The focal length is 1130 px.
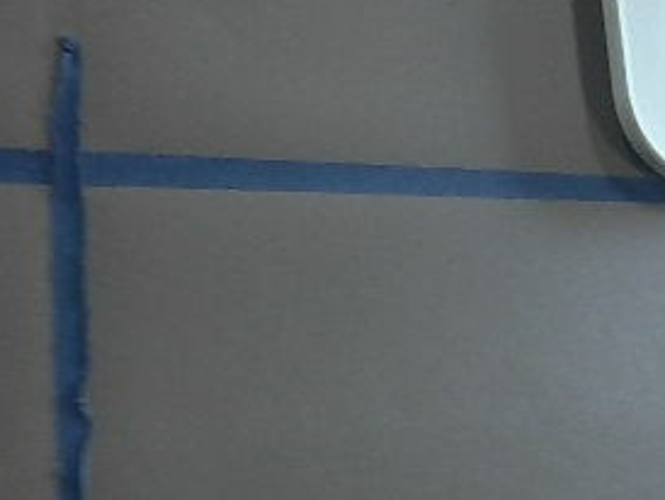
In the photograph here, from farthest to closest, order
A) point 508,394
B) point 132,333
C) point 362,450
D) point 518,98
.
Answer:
point 518,98 > point 508,394 > point 362,450 > point 132,333

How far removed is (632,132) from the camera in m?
0.401

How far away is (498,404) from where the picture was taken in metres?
0.363

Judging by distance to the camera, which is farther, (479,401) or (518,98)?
(518,98)

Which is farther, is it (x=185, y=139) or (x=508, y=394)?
(x=508, y=394)

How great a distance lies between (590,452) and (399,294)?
88 millimetres

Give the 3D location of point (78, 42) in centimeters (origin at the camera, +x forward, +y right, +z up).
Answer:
(32.9, -7.1, 5.8)

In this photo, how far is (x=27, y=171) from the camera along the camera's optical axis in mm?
316

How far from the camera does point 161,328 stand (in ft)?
1.057

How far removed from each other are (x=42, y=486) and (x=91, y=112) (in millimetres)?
104

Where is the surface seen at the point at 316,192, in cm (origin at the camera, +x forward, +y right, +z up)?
(35.0, -0.5, 1.8)

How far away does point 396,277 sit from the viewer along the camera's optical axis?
35.7cm

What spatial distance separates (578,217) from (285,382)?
126 mm

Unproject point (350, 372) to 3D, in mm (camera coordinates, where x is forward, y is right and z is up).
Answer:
(343, 6, -37)

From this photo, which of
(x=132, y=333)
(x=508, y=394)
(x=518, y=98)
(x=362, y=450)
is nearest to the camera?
(x=132, y=333)

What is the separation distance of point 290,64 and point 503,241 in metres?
0.091

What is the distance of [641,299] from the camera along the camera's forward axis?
0.396 meters

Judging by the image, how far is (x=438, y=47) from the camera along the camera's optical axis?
38.1cm

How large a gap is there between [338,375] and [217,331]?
0.040 meters

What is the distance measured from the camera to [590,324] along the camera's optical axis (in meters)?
0.385

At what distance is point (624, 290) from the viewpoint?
393mm

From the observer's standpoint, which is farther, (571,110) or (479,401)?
(571,110)

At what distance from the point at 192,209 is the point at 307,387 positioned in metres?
0.062
